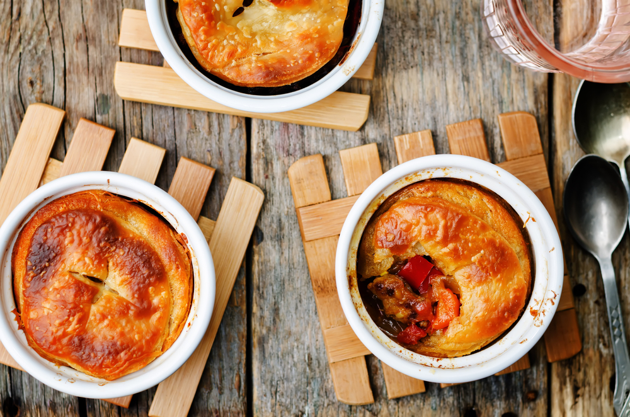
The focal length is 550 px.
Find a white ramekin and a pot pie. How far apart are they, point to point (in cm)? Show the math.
White ramekin: pixel (539, 285), depth ~ 24.7 cm
Pot pie: pixel (100, 284), depth ~ 24.4 cm
Gap in the image plane ~ 19.5 cm
Depth gap = 24.7 - 24.4 = 0.3 cm
Distance = sqrt(gap in the image plane**2 + depth gap**2) = sqrt(19.5**2 + 0.3**2) = 19.5 cm
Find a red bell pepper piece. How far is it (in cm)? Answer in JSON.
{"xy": [445, 309], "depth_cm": 24.1}
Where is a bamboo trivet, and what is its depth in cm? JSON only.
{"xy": [334, 215], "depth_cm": 27.7}
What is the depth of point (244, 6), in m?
0.247
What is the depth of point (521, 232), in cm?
25.2
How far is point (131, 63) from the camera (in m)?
0.275
